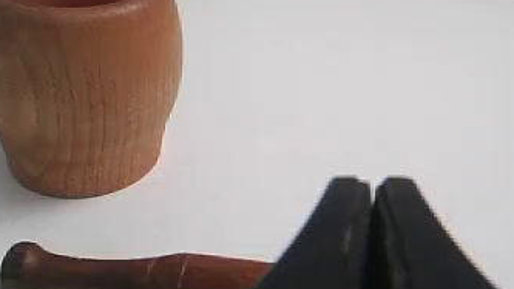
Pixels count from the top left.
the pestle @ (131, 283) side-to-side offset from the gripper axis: Left by 10 centimetres
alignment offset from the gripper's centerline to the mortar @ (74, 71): Left by 13 centimetres, down by 6 centimetres
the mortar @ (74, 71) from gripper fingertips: 28 centimetres
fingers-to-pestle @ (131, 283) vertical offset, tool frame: Down by 13 centimetres
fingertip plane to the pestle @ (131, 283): 18 centimetres
